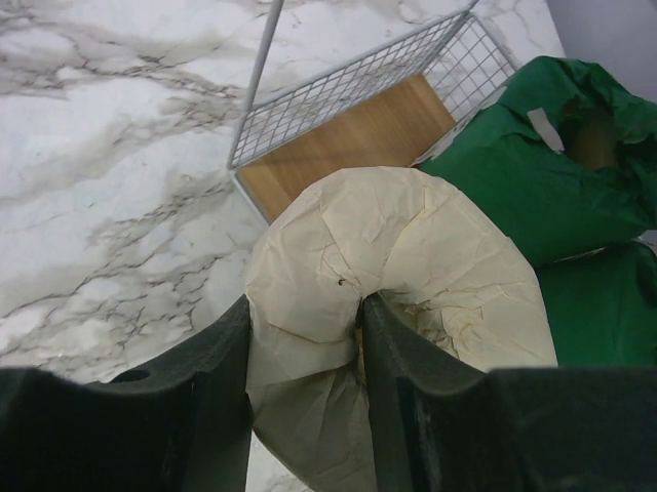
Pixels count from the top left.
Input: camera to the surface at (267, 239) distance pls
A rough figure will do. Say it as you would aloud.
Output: One hundred thirty millimetres.
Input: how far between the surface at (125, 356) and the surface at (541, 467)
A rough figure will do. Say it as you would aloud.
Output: Two hundred fifty-four millimetres.
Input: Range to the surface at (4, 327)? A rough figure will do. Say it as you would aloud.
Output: Two hundred twenty-one millimetres.
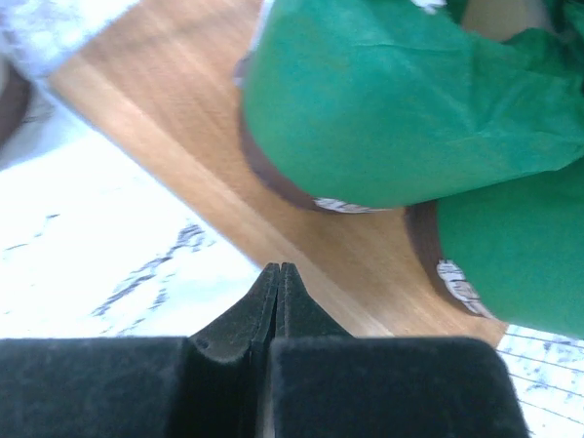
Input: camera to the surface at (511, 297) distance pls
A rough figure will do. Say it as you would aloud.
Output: One hundred seventy-eight millimetres.
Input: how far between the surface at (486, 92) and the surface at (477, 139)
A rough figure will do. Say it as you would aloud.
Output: Thirteen millimetres.
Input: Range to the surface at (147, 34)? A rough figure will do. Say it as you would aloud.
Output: One hundred ninety-three millimetres.
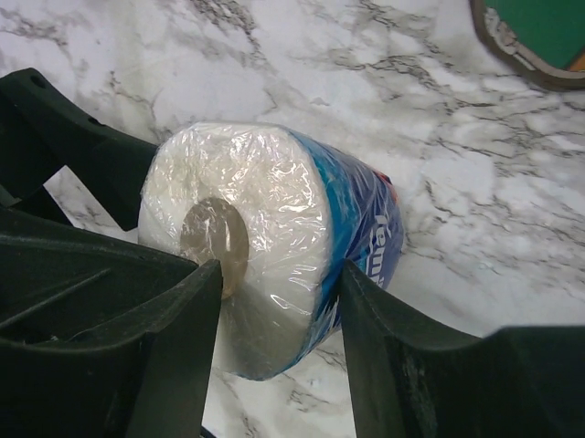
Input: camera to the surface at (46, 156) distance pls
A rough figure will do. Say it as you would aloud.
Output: One hundred ninety-one millimetres.
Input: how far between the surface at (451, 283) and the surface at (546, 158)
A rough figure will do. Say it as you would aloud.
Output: Ninety-two millimetres.
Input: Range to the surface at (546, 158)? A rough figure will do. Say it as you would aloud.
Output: Two hundred seven millimetres.
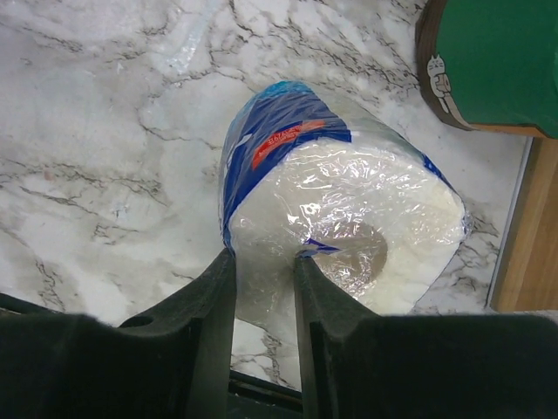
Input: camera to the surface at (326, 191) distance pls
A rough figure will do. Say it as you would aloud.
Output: One hundred twenty-eight millimetres.
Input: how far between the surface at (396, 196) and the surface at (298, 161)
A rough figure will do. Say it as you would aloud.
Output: Forty-one millimetres.
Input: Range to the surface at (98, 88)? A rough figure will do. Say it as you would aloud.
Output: Two hundred twelve millimetres.
